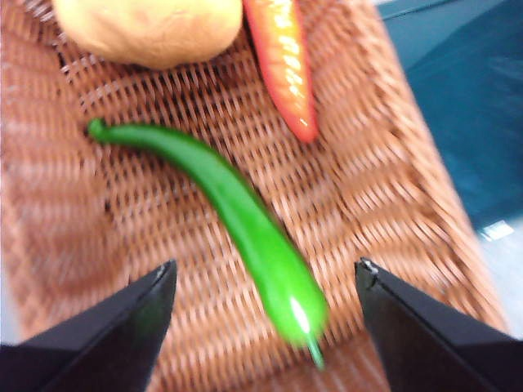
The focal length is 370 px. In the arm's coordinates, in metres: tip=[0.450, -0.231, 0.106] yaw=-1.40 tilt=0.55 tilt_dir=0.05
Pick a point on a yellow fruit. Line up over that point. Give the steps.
Yellow fruit: at (150, 28)
Going straight down, the gripper lands at: (260, 270)
Error right in the picture ≈ -0.053 m
Error up in the picture ≈ 0.115 m
Picture right, in the arm's axes = (cos(yaw), sin(yaw)) = (cos(-1.40), sin(-1.40)) = (0.170, -0.985)
Picture up, in the arm's axes = (-sin(yaw), cos(yaw)) = (0.985, 0.170)
Move = error right · picture right + error up · picture up = -0.053 · (0.170, -0.985) + 0.115 · (0.985, 0.170) = (0.104, 0.072) m
New position = tip + move = (0.450, -0.231) + (0.104, 0.072) = (0.554, -0.159) m
Distance to move = √(0.104² + 0.072²) = 0.126 m
Lined up before moving (within 0.02 m)? 0.126 ≥ 0.02, so no
